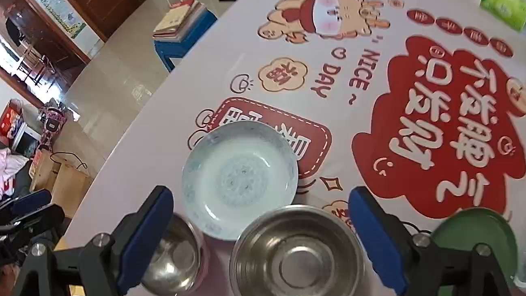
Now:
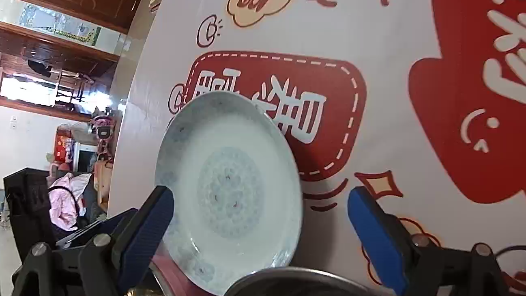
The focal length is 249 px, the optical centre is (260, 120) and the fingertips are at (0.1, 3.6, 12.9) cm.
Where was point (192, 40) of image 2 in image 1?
[225, 84]
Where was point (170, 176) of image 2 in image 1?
[197, 165]
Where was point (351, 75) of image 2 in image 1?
[325, 132]
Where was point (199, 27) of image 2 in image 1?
[233, 79]
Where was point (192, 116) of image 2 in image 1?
[228, 131]
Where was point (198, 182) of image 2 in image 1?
[220, 171]
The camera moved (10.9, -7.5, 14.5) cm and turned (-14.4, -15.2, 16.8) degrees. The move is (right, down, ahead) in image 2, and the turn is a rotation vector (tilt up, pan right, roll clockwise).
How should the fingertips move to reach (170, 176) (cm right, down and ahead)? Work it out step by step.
Same point in image 1: (197, 165)
Lens distortion: small
Without the rotation = (197, 165) rotated by (14.4, 15.2, -16.8) degrees = (270, 108)
Parallax in x = 270 - 170 = 100 px
Pixels from centre = 270 - 260 = 10 px
Depth = (focal length × move right - pixels from centre × move ahead) / parallax = (249 × 10.9 - 10 × 14.5) / 100 = (2714.1 - 145) / 100 = 2569.1 / 100 = 25.7 cm
Right of the camera ≈ -9.9 cm
Down from the camera ≈ 6.1 cm
From the fingertips = (right, down, depth) - fingertips = (-9.9, 6.1, 25.7) - (0.1, 3.6, 12.9) = (-10.0, 2.5, 12.8) cm
Between the fingers? no
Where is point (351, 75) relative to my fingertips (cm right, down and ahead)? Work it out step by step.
Same point in image 1: (325, 132)
Lens distortion: small
Without the rotation = (325, 132) rotated by (14.4, 15.2, -16.8) degrees = (396, 34)
Parallax in x = 396 - 351 = 45 px
Pixels from centre = 396 - 260 = 136 px
Depth = (focal length × move right - pixels from centre × move ahead) / parallax = (249 × 10.9 - 136 × 14.5) / 45 = (2714.1 - 1972) / 45 = 742.1 / 45 = 16.5 cm
Right of the camera ≈ 6.4 cm
Down from the camera ≈ -3.1 cm
From the fingertips = (right, down, depth) - fingertips = (6.4, -3.1, 16.5) - (0.1, 3.6, 12.9) = (6.3, -6.7, 3.6) cm
Between the fingers? no
